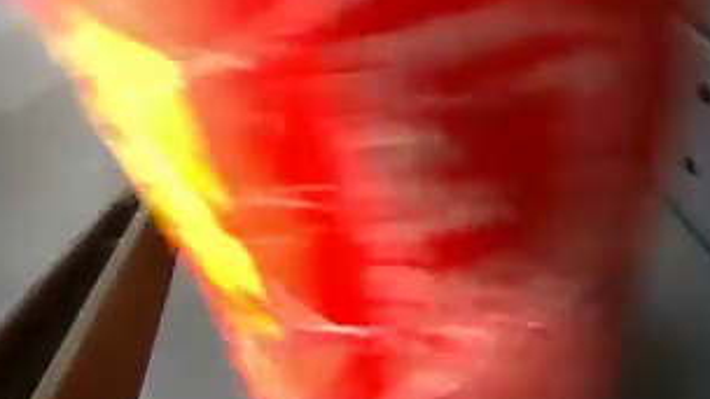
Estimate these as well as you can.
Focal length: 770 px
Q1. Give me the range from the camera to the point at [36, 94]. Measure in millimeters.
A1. Roughly 278 mm from the viewpoint.

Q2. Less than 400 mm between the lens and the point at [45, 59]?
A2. yes

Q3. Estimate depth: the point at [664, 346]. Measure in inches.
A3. 7.1 in.

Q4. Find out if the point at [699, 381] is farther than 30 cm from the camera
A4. no

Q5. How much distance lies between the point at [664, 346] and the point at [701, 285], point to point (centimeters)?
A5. Approximately 2.3 cm.

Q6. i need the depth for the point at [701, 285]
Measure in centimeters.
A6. About 19.1 cm from the camera.

